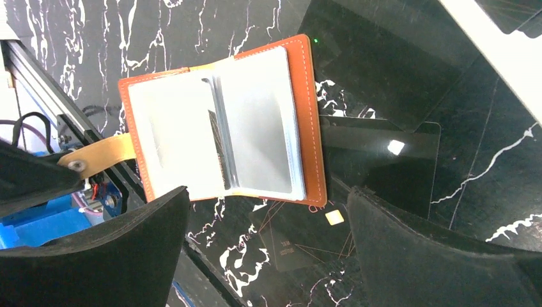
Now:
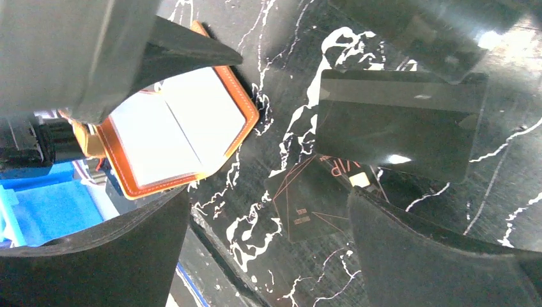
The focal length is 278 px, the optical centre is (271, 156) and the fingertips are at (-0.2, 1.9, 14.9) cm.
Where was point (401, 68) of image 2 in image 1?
[362, 116]
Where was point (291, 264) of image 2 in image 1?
[281, 291]
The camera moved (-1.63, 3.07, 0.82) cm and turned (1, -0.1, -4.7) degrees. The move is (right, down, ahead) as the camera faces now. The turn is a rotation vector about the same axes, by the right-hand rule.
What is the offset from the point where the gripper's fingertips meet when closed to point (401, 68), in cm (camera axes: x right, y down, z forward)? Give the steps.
Match in image 1: (362, 116)
Lens distortion: small
With the camera's turn undone = (362, 116) rotated by (-1, 0.1, 4.7) degrees = (365, 129)
Parallax in y = 129 - 68 = 61 px
Pixels from centre = 129 - 156 = -27 px
Depth = (focal length * move down - pixels from centre * move ahead) / parallax = (278 * 3.07 - (-27) * 0.82) / 61 = (853.46 - (-22.14)) / 61 = 875.6 / 61 = 14.4 cm
Right of the camera = (x - centre x) * depth / focal length = (401 - 271) * 14.4 / 278 = 6.7 cm
Down from the camera = (y - centre y) * depth / focal length = (68 - 156) * 14.4 / 278 = -4.6 cm
Offset = (right, down, depth) - fingertips = (6.7, -4.6, 14.4) - (-0.2, 1.9, 14.9) = (6.9, -6.5, -0.5) cm
Is that point where the fingertips would close? no
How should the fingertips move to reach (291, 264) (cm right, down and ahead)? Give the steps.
Match in image 1: (281, 291)
Lens distortion: small
With the camera's turn undone = (281, 291) rotated by (-1, 0.1, 4.7) degrees = (270, 297)
Parallax in y = 297 - 264 = 33 px
Pixels from centre = 297 - 156 = 141 px
Depth = (focal length * move down - pixels from centre * move ahead) / parallax = (278 * 3.07 - 141 * 0.82) / 33 = (853.46 - 115.62) / 33 = 737.84 / 33 = 22.4 cm
Right of the camera = (x - centre x) * depth / focal length = (291 - 271) * 22.4 / 278 = 1.6 cm
Down from the camera = (y - centre y) * depth / focal length = (264 - 156) * 22.4 / 278 = 8.7 cm
Offset = (right, down, depth) - fingertips = (1.6, 8.7, 22.4) - (-0.2, 1.9, 14.9) = (1.8, 6.8, 7.5) cm
Is that point where the fingertips would close? no
